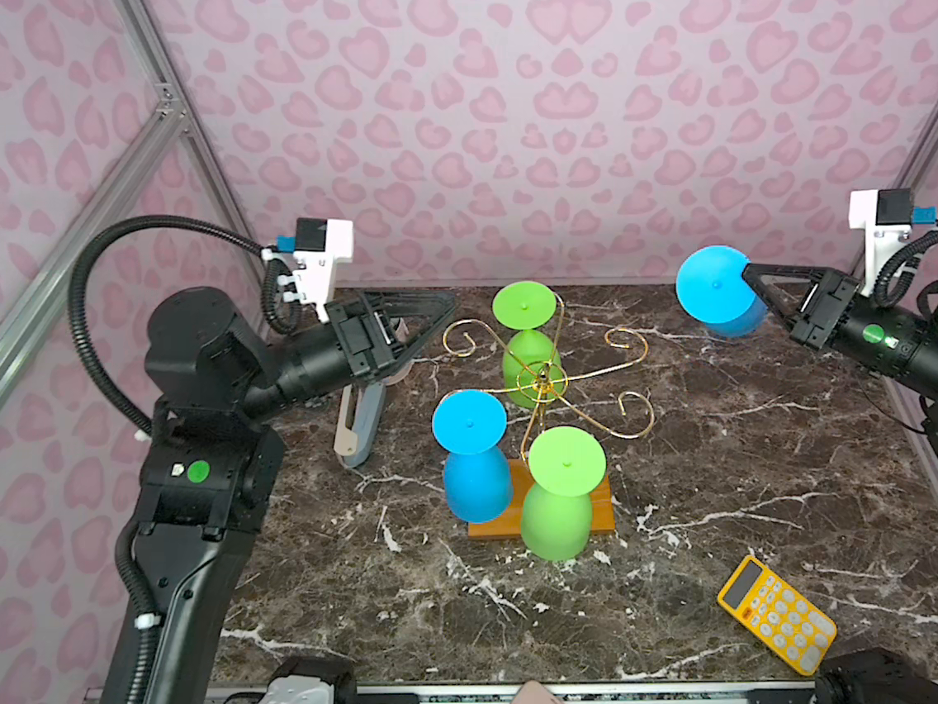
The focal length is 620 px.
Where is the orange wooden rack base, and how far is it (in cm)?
(602, 506), 91.8 cm
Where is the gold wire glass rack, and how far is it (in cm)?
(547, 380), 68.7 cm
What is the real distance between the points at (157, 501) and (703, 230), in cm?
99.7
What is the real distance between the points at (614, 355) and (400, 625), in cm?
55.7
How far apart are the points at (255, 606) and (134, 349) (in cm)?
40.1
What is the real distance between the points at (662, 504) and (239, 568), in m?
0.652
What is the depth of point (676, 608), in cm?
84.1
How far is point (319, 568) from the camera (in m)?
0.879
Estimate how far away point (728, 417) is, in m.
1.031
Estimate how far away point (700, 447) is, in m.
0.997
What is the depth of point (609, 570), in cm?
87.5
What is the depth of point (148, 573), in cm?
40.7
